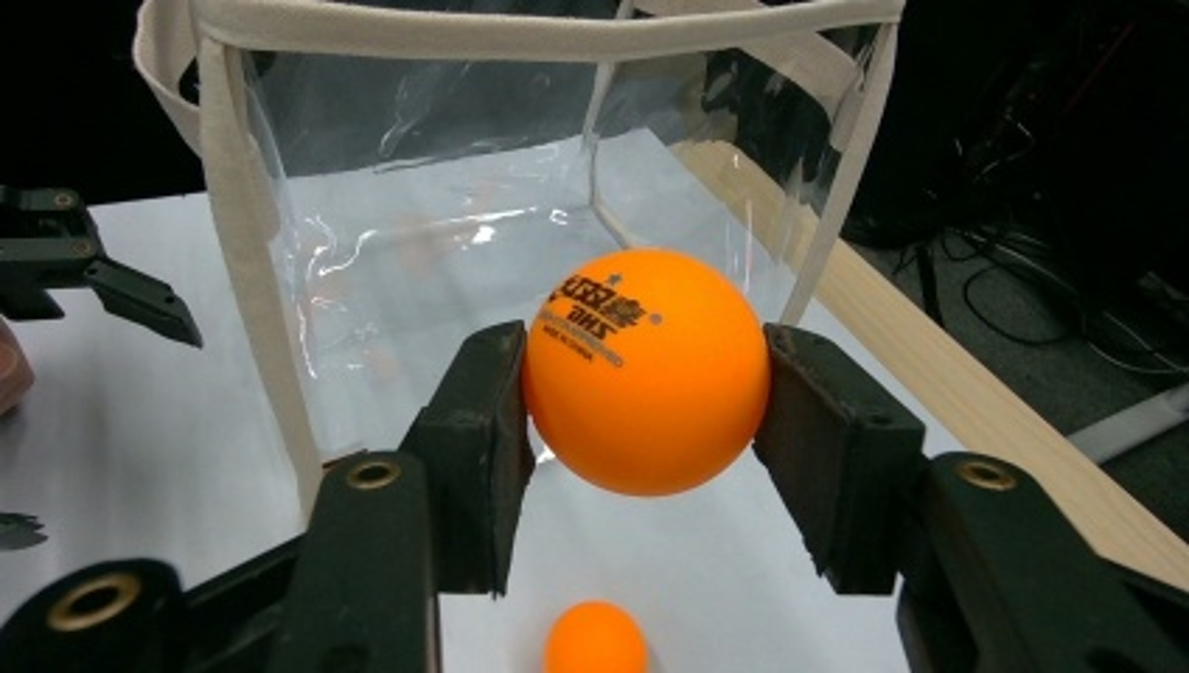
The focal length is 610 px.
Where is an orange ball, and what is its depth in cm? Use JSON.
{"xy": [646, 354], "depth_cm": 7.0}
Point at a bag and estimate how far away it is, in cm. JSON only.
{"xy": [447, 197], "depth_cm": 44.3}
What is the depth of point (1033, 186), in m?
1.701
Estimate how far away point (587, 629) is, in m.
0.228
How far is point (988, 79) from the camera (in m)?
1.311
